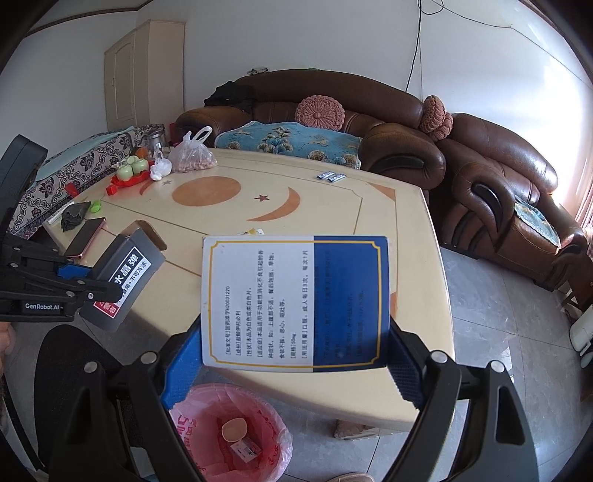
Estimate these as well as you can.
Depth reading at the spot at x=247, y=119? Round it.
64 in.
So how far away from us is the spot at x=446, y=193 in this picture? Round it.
44 in.
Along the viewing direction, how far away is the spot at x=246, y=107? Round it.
62 in.
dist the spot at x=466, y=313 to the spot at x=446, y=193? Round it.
28 in.
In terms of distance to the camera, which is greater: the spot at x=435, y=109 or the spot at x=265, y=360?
The spot at x=435, y=109.
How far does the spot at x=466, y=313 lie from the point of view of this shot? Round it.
34 in.
